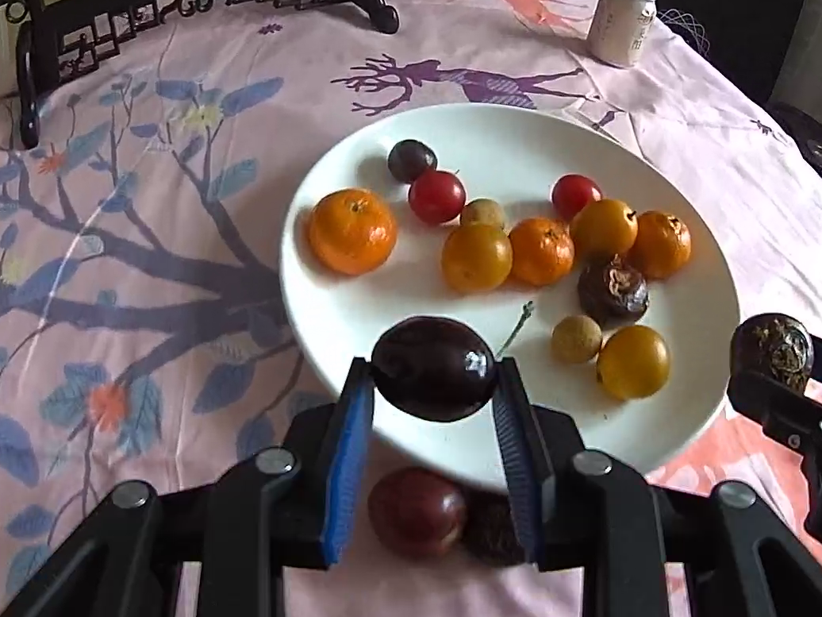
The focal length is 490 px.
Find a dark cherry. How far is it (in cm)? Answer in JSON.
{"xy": [435, 368], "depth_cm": 10.9}
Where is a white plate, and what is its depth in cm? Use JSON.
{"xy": [352, 314], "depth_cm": 23.6}
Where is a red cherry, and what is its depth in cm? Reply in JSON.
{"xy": [417, 513], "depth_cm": 15.7}
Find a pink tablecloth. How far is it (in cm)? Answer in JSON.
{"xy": [35, 314], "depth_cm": 21.5}
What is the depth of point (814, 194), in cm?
37.1
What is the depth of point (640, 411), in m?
0.216
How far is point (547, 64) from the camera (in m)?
0.453
